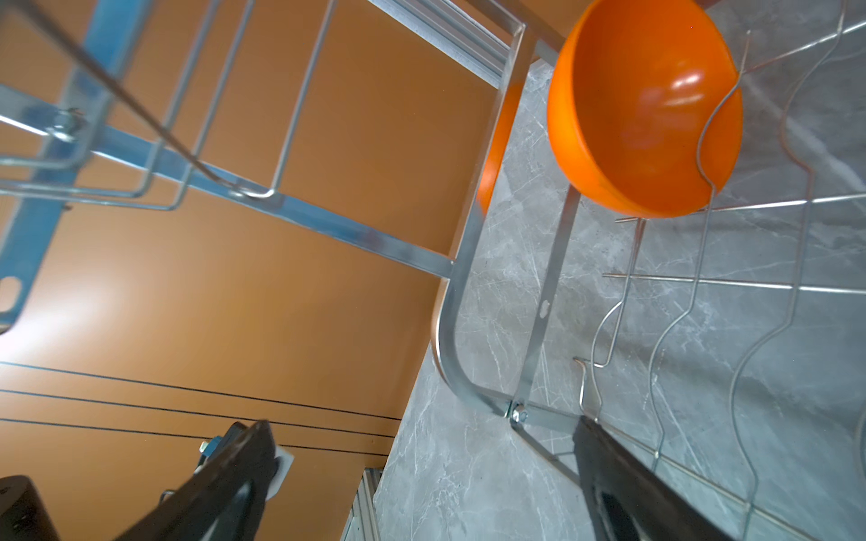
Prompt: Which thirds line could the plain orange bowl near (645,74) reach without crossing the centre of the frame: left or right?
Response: Right

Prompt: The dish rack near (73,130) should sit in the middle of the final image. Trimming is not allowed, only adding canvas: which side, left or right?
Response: Left

